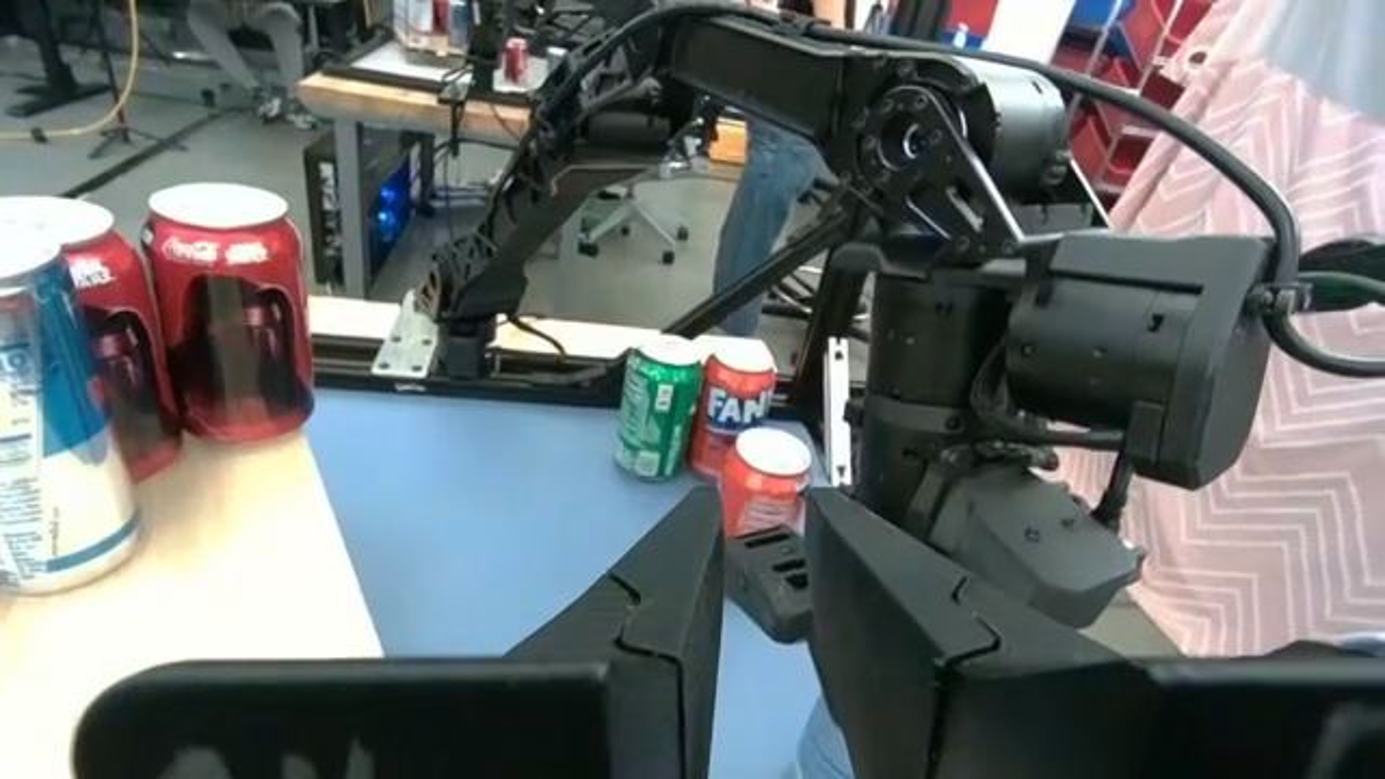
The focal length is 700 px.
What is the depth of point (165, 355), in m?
0.320
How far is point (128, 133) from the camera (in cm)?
311.8
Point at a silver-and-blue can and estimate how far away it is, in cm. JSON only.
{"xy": [70, 518], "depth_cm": 25.6}
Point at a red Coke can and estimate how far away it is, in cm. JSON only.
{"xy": [223, 245], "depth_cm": 30.3}
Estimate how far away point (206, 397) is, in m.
0.335
